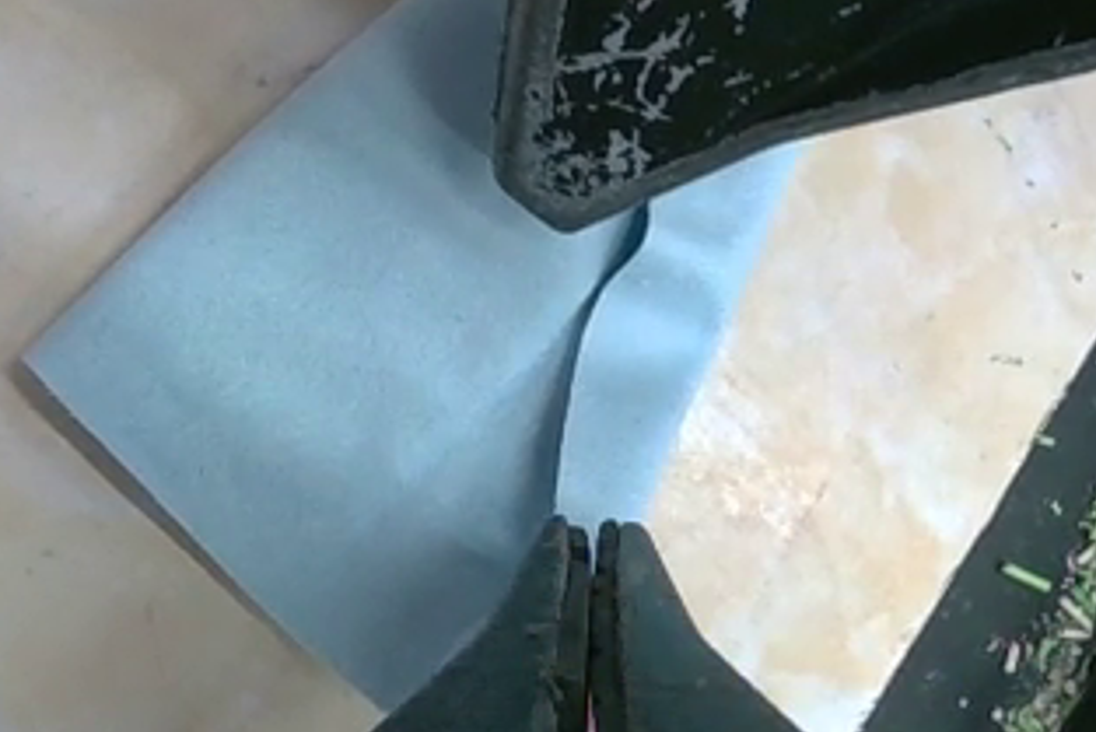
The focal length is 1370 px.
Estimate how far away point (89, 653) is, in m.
0.14
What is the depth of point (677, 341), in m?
0.17
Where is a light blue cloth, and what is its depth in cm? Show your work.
Pixel: (348, 362)
Opposite edges: (268, 119), (647, 508)
Size in pixels = sqrt((647 - 268)^2 + (508 - 119)^2) = 543 px
True size: about 6.4 cm
Distance = focal length * true size / size in pixels = 1370 * 6.4 / 543 = 16.1 cm
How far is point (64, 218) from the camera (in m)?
0.15
